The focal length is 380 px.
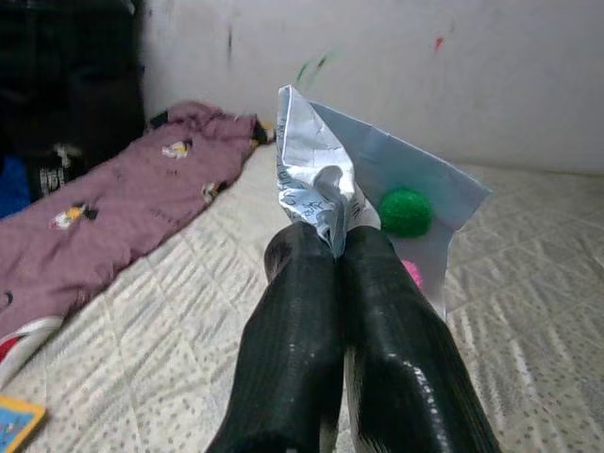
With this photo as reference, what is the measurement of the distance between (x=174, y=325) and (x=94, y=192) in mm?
562

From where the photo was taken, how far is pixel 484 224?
94.3cm

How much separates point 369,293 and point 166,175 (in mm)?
1111

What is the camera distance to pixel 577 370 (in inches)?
22.36

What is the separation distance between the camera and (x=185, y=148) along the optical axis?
1.24 metres

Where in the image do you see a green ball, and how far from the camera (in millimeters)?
[407, 212], 134 millimeters

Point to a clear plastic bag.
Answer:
(376, 200)

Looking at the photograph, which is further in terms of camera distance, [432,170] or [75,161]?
[75,161]

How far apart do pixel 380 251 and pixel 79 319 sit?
27.39 inches

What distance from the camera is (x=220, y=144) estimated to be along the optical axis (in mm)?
1291

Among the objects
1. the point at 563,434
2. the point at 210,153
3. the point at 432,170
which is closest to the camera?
the point at 432,170

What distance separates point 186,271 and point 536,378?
61.3 cm

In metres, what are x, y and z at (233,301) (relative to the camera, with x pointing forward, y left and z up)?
(0.678, 0.119, -0.139)

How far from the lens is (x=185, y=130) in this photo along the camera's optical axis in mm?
1356

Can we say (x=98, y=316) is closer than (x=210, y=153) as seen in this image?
Yes

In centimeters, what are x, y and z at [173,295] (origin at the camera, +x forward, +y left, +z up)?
(69.0, 23.0, -13.1)

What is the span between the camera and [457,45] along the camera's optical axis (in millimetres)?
1179

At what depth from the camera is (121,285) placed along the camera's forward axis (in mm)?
715

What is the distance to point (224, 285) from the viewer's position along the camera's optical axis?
71.7 centimetres
